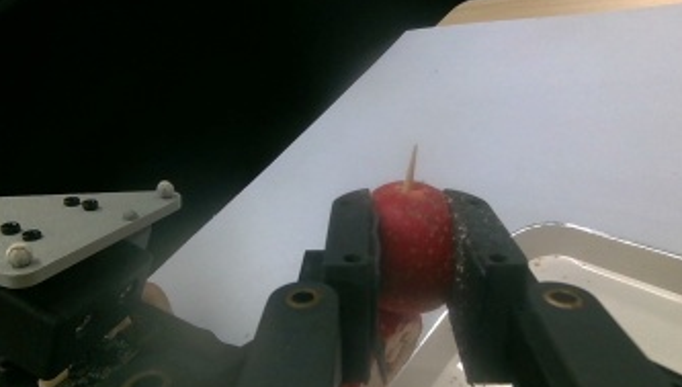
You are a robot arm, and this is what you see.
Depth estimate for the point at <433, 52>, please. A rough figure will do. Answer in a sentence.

The point at <433, 52> sits about 19 inches away.

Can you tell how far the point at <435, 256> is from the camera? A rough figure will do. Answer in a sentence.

It's 4 inches away.

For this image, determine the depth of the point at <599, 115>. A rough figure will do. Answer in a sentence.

It's about 11 inches away.

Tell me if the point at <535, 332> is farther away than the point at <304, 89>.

No.

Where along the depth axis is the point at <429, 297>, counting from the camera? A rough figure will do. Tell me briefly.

4 inches from the camera.

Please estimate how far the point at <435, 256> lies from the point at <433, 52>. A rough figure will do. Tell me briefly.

roughly 17 inches

